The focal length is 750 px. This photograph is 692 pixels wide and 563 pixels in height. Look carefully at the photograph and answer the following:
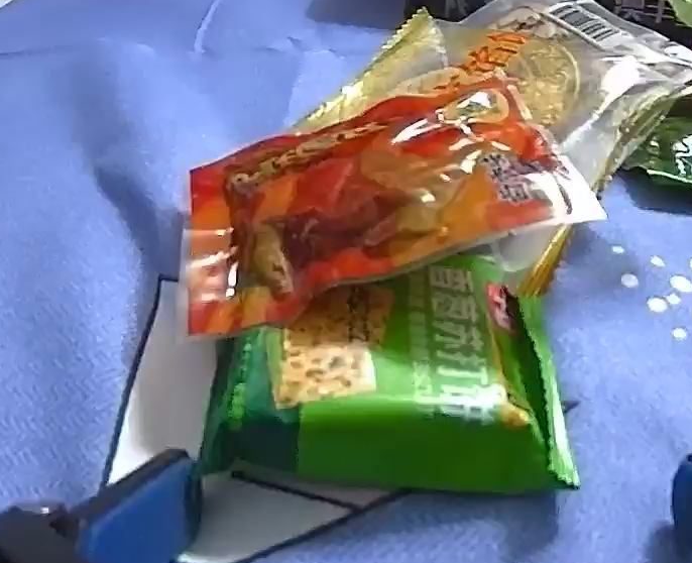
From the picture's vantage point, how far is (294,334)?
158 millimetres

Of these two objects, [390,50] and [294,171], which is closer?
[294,171]

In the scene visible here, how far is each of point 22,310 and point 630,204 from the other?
0.611ft

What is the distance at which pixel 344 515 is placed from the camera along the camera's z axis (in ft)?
0.486

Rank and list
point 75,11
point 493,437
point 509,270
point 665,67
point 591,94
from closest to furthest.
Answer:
point 493,437 < point 509,270 < point 591,94 < point 665,67 < point 75,11

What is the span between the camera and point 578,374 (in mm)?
174

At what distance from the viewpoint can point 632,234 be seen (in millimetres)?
216

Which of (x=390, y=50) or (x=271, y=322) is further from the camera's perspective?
(x=390, y=50)

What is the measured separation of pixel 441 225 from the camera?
0.522ft

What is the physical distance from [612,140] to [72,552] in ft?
0.578

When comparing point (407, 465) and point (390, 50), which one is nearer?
point (407, 465)

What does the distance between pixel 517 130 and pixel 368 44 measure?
162 millimetres

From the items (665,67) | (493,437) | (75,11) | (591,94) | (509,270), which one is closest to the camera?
(493,437)

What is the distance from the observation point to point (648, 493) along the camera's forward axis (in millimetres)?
148

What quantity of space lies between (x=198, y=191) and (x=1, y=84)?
17.3cm

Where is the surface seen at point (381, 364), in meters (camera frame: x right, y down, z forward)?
(0.007, 0.017, 0.153)

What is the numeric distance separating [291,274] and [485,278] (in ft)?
0.153

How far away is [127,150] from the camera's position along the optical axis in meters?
0.252

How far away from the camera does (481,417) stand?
0.471ft

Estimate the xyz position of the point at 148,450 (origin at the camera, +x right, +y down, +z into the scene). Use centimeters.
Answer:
(-4.4, 3.7, 15.9)

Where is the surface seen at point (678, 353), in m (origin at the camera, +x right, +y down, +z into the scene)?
(0.084, 0.019, 0.178)

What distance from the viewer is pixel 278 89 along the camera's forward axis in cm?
29.1
